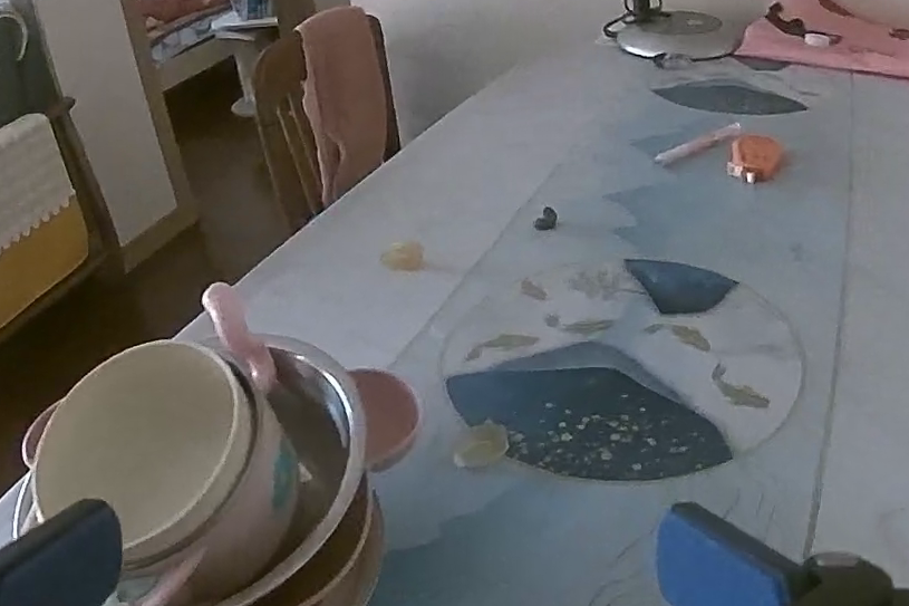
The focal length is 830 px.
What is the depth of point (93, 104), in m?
2.293
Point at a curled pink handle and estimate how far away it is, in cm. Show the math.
Pixel: (226, 307)
Edge pixels: (211, 286), (270, 390)
Size in the image = sqrt((270 - 211)^2 + (390 - 286)^2) = 120 px
Real size: about 6.2 cm
Depth = focal length * real size / size in the image = 830 * 6.2 / 120 = 42.9 cm
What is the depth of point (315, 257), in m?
0.741
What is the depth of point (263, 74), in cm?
126.2
